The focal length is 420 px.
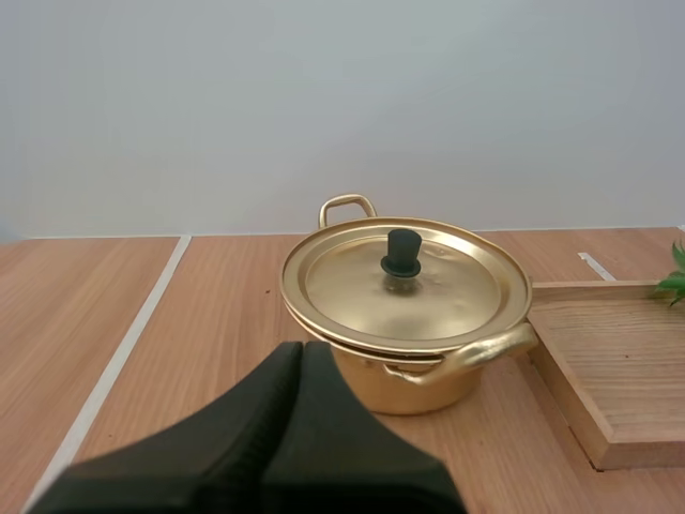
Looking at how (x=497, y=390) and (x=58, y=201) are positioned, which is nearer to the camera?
(x=497, y=390)

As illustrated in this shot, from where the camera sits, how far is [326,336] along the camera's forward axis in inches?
9.35

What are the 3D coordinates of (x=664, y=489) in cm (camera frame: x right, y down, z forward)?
(17.6, 13.1, 23.2)

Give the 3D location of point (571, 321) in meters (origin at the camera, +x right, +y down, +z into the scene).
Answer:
(0.184, 0.055, 0.344)

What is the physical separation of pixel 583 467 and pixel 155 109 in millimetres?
459

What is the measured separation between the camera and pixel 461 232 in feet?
1.11

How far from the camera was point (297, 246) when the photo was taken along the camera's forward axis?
0.32m

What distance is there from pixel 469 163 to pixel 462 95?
0.07 metres

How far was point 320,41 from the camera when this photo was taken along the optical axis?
0.39 metres

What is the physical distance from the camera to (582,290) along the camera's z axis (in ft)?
1.19

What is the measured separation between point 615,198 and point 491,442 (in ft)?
1.26

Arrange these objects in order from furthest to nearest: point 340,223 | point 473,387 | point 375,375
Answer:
point 340,223 → point 473,387 → point 375,375

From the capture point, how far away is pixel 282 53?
393 millimetres

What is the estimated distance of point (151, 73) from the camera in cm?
39.4

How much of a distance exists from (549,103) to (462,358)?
34.8 cm

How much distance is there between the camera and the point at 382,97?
1.378 feet

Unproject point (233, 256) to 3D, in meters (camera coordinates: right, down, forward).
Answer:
(-0.125, 0.001, 0.447)

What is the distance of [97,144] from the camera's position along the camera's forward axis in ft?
1.39

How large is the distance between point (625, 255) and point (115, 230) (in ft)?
1.89

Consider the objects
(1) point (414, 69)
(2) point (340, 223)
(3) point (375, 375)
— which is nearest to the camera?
(3) point (375, 375)

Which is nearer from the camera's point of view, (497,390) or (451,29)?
(497,390)

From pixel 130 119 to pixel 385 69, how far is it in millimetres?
260

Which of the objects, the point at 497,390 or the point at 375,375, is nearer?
the point at 375,375
